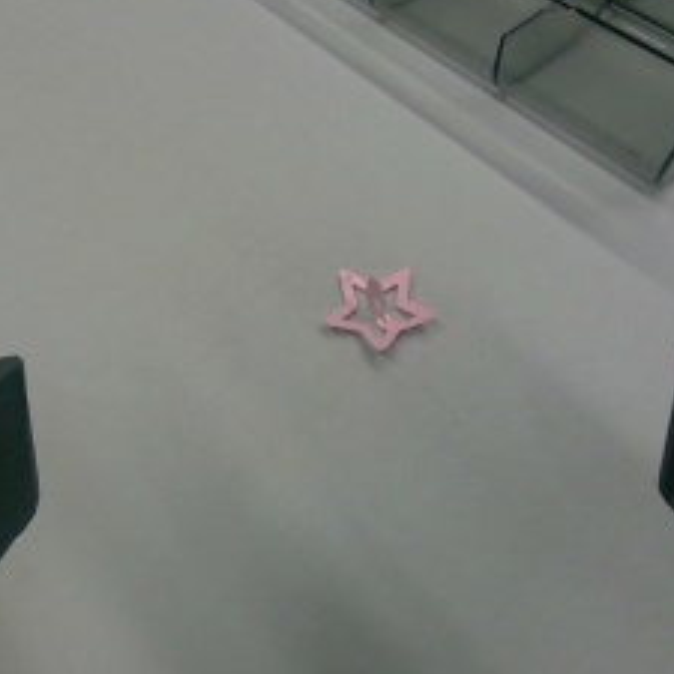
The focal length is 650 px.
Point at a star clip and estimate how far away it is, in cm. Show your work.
Location: (399, 319)
Endpoints: (333, 312), (426, 308)
Apparent size = sqrt((426 - 333)^2 + (312 - 308)^2) = 93 px
Actual size: about 2.5 cm
Depth = focal length * actual size / apparent size = 650 * 2.5 / 93 = 17.5 cm
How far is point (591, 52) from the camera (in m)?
0.196
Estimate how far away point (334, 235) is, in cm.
19.6
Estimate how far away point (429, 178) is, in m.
0.204
